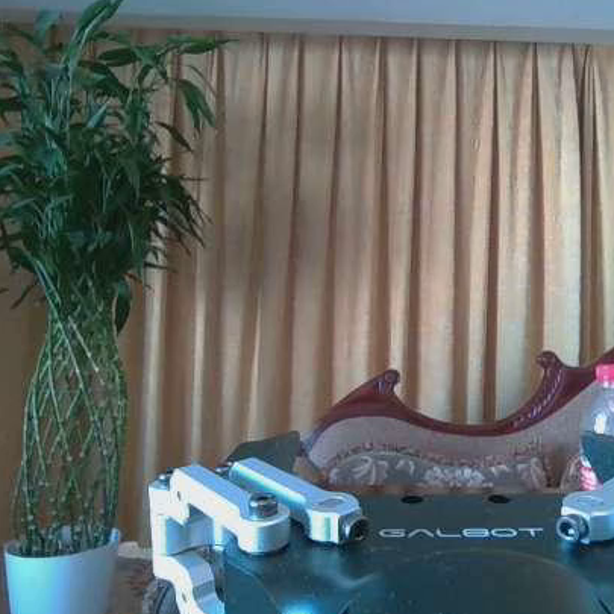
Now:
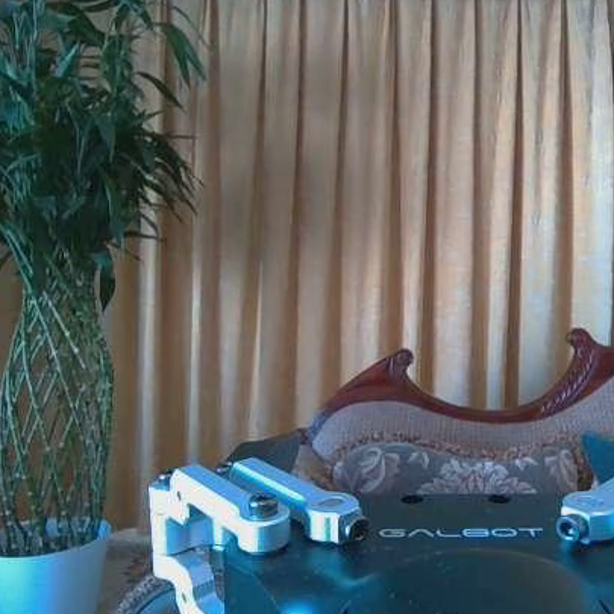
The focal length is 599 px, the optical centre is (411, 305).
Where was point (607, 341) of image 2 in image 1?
[575, 363]
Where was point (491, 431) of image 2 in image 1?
[470, 442]
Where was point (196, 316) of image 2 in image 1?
[198, 340]
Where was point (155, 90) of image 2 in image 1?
[170, 137]
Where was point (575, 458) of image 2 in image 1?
[543, 466]
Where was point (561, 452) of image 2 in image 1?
[531, 460]
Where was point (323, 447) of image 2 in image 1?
[319, 458]
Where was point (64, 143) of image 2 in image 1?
[92, 185]
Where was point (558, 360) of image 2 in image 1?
[531, 379]
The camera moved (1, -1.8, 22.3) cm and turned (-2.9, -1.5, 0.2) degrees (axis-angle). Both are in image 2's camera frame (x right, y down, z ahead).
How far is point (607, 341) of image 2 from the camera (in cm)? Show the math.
Match in image 1: (575, 363)
Lens distortion: small
Without the rotation = (575, 363) rotated by (2.9, 1.5, -0.2) degrees = (592, 332)
Shift in x = 592 - 607 = -15 px
Pixels from centre = 592 - 411 = 181 px
Depth = (focal length * move right - pixels from centre * move ahead) / shift = (599 * 1 - 181 * 22.3) / (-15) = (599 - 4036.3) / (-15) = -3437.3 / (-15) = 229.2 cm
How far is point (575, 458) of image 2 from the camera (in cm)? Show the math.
Match in image 1: (543, 466)
Lens distortion: small
Without the rotation = (543, 466) rotated by (2.9, 1.5, -0.2) degrees = (558, 434)
Shift in y = 434 - 458 = -24 px
Pixels from centre = 434 - 305 = 129 px
Depth = (focal length * move down - pixels from centre * move ahead) / shift = (599 * (-1.8) - 129 * 22.3) / (-24) = (-1078.2 - 2876.7) / (-24) = -3954.9 / (-24) = 164.8 cm
